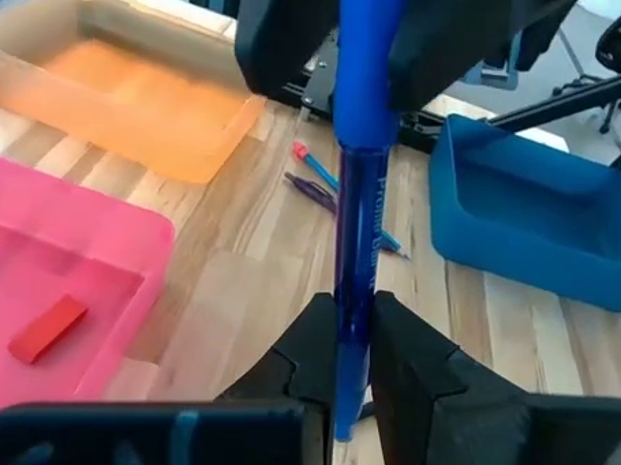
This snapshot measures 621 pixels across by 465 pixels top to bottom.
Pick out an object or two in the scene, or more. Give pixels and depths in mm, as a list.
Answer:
- blue pen (362, 169): 83 mm

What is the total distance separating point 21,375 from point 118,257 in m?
0.106

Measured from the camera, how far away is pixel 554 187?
0.569m

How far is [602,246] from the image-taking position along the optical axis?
52.7cm

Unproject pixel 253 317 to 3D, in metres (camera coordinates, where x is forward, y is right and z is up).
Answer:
(0.353, -0.046, -0.068)

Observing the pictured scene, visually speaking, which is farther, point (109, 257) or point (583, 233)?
point (583, 233)

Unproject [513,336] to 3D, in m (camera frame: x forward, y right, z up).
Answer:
(0.410, 0.191, -0.097)

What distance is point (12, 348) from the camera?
11.22 inches

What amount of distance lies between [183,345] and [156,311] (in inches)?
1.39

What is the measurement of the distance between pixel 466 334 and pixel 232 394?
1.228 feet

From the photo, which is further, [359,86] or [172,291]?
[172,291]

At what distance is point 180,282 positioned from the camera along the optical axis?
0.356m

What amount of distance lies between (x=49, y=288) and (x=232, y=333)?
13.7 cm

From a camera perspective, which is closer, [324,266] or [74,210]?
[74,210]

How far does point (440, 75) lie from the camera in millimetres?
77

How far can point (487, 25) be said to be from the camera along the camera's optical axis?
77 millimetres

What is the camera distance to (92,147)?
0.428 metres

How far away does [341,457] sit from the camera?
0.975 ft
